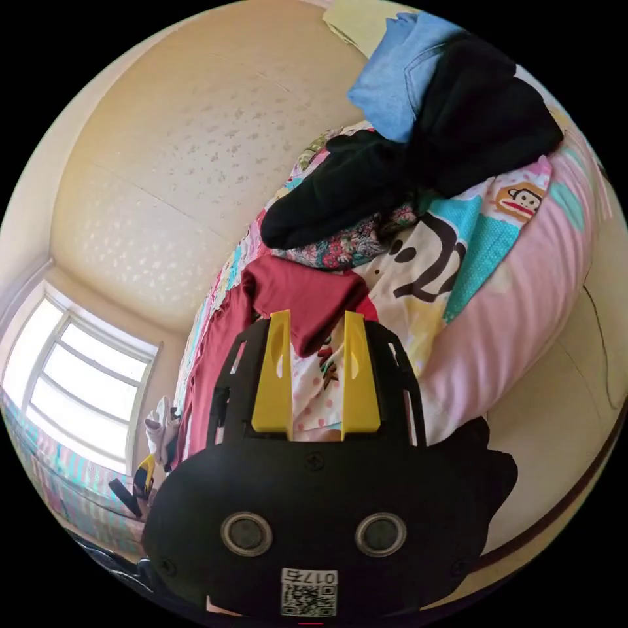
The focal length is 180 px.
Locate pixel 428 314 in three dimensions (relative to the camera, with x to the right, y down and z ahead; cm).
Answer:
(10.0, -0.6, 14.2)

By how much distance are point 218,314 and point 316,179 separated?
0.749 m

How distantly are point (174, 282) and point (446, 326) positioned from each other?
2.242 metres

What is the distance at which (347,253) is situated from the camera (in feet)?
0.805

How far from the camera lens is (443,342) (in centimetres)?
13.1

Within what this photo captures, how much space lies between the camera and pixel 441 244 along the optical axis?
15.8cm

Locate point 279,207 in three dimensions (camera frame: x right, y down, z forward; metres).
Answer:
(-0.053, -0.174, 0.246)

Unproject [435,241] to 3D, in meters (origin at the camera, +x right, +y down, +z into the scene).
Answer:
(0.134, -0.088, 0.166)

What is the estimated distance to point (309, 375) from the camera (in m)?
0.215

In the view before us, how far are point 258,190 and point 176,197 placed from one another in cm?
75.5

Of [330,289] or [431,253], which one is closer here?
[431,253]

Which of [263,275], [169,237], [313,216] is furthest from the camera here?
[169,237]

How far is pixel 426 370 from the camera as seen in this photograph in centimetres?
13.4

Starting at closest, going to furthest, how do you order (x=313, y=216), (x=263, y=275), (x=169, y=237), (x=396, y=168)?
(x=396, y=168) → (x=313, y=216) → (x=263, y=275) → (x=169, y=237)

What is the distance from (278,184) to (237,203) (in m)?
0.392

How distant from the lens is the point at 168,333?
189.7cm

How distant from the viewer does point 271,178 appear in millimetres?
1275

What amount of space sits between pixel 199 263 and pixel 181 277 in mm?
281

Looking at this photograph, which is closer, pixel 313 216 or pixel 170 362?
pixel 313 216

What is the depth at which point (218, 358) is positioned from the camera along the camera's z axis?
55.5cm

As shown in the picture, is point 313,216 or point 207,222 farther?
point 207,222

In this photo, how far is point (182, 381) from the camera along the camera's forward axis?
1123 millimetres

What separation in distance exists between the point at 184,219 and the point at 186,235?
0.154m
